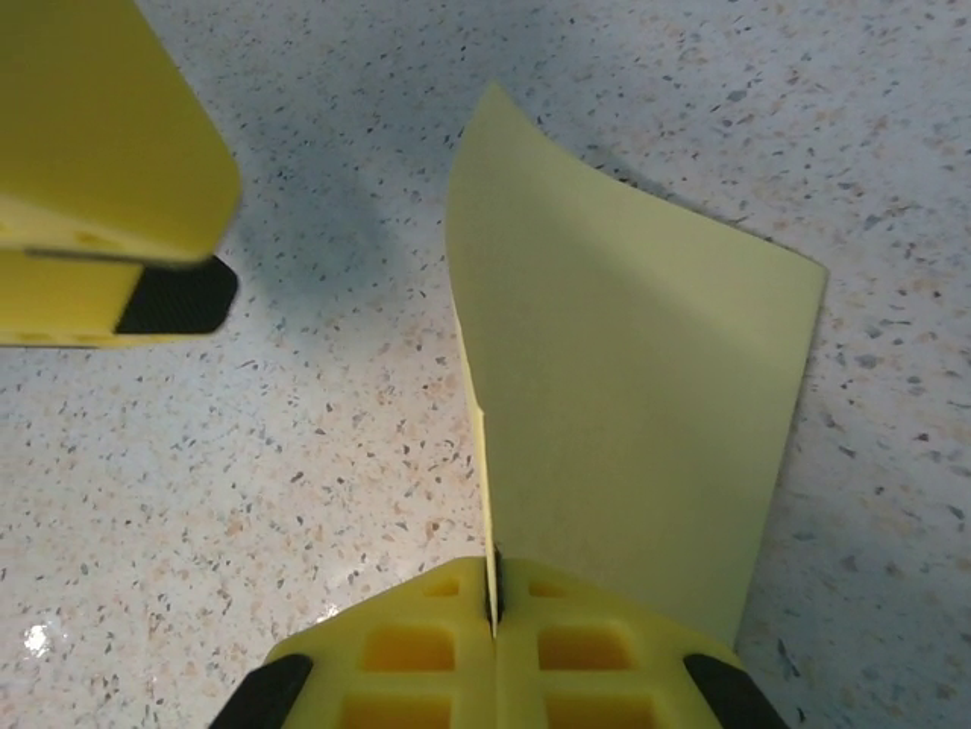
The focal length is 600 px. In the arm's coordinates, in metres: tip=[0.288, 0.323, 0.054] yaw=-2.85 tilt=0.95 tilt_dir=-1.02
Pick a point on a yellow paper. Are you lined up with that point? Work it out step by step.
Yellow paper: at (634, 330)
Spot straight below the gripper: (565, 609)
Gap right in the picture ≈ 0.022 m
Gap up in the picture ≈ 0.063 m
Picture right, in the arm's axes = (cos(yaw), sin(yaw)) = (cos(-2.85), sin(-2.85)) = (-0.958, -0.287)
Picture up, in the arm's axes = (-sin(yaw), cos(yaw)) = (0.287, -0.958)
Move = gap right × picture right + gap up × picture up = 0.022 × (-0.958, -0.287) + 0.063 × (0.287, -0.958) = (-0.003, -0.067) m
New position = tip + move = (0.288, 0.323) + (-0.003, -0.067) = (0.285, 0.256) m
Distance to move = √((-0.003)² + (-0.067)²) = 0.067 m
Lined up (within 0.02 m)? 0.067 ≥ 0.02, so no
